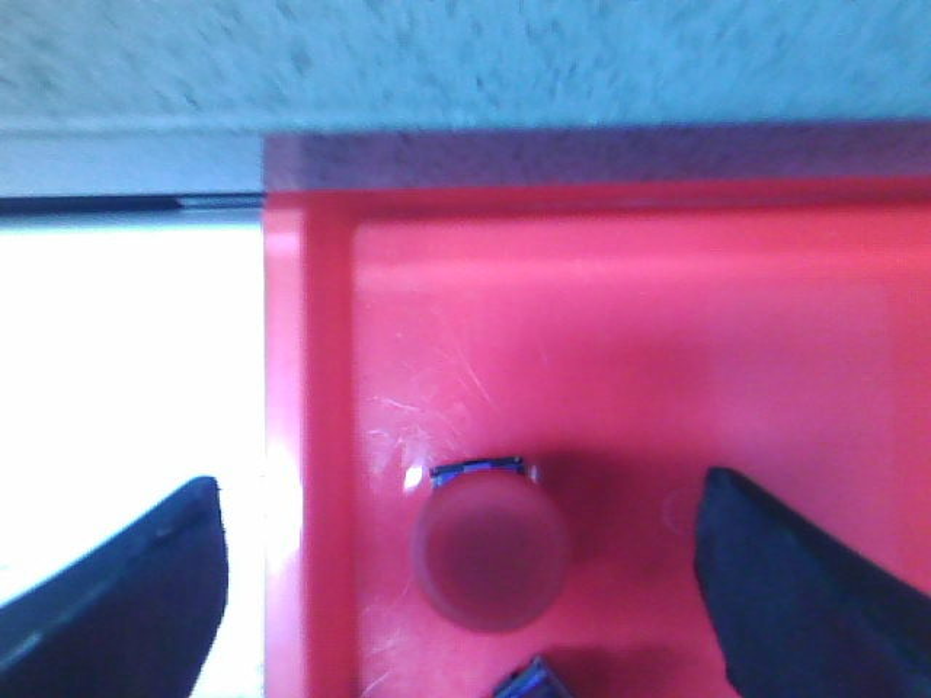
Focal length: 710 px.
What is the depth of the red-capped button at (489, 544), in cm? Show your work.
Real size ≈ 3.6 cm
Opposite edges: (412, 544), (568, 544)
Apparent size = 568 - 412 = 156 px
Depth = focal length · real size / apparent size = 710 · 3.6 / 156 = 16.4 cm
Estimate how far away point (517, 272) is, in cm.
24.9
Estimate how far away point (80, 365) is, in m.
0.25
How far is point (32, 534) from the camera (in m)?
0.24
